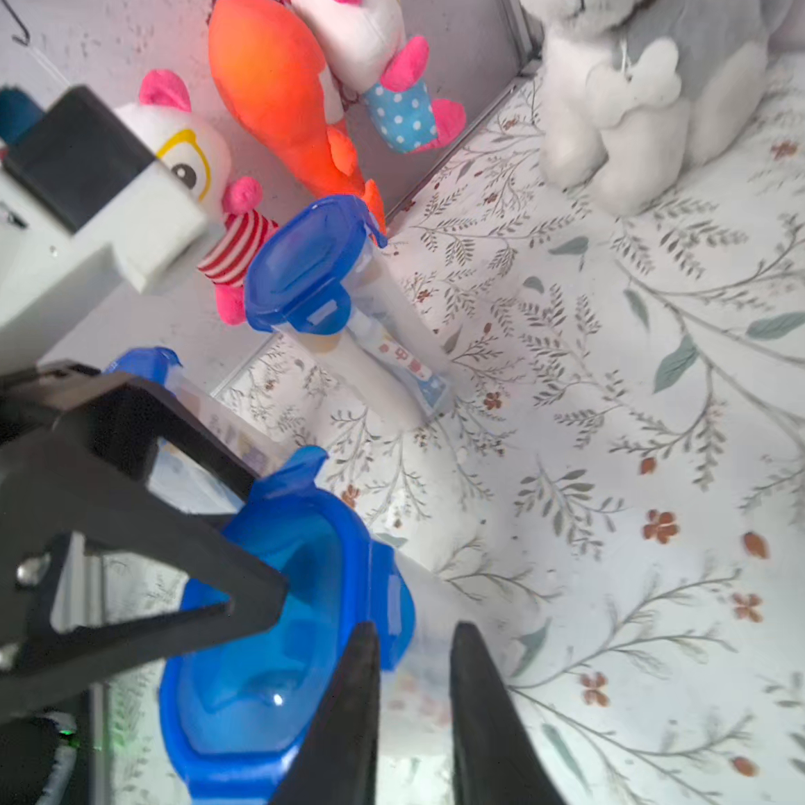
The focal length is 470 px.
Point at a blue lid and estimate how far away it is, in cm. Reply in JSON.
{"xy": [306, 258], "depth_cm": 25.7}
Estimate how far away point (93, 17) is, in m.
0.388
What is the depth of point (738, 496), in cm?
22.8
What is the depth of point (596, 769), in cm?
20.4
